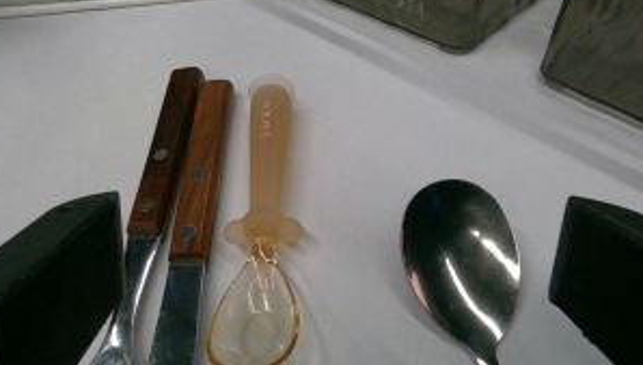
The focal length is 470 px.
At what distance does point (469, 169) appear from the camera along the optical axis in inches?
7.11

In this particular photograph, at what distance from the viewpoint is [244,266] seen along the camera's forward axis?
156 mm

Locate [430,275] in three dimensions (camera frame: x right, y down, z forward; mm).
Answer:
(32, 27, 140)

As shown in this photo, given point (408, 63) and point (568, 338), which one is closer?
point (568, 338)

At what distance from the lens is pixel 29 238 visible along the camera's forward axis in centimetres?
7.1

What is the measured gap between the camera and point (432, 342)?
13.7 cm

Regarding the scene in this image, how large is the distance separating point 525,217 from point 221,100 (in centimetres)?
13.0

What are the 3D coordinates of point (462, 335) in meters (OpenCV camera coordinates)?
(0.039, 0.043, 0.135)

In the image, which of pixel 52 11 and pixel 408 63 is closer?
pixel 408 63

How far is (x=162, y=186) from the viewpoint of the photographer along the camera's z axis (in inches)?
6.87

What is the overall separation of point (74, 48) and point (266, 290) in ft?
0.69

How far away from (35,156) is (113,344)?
0.12 metres

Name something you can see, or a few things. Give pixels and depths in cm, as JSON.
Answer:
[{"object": "metal spoon", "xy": [462, 258], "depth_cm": 14.2}, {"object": "amber plastic spoon", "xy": [257, 294], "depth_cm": 15.0}]

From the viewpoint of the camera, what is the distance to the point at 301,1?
27.9cm

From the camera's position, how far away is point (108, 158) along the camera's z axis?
0.20 m

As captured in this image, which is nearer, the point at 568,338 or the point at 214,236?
the point at 568,338

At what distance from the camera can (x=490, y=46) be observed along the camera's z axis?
23.3cm

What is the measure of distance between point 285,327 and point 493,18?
17.6 cm
